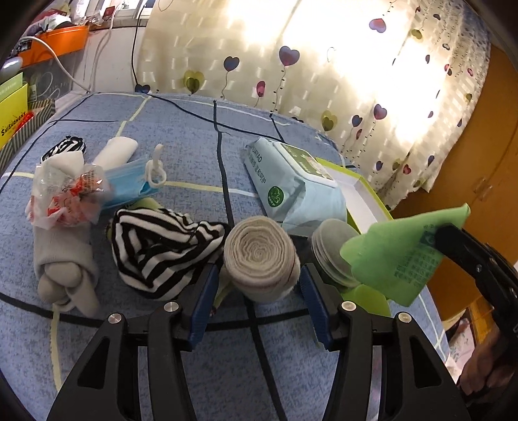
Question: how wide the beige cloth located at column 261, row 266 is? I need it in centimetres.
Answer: That'd be about 5.0 centimetres.

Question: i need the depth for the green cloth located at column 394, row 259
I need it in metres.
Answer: 0.104 metres, roughly.

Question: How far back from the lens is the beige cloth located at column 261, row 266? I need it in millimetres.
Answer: 110 millimetres from the camera.

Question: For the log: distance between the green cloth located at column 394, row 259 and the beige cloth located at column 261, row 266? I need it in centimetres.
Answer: Around 8.6 centimetres.

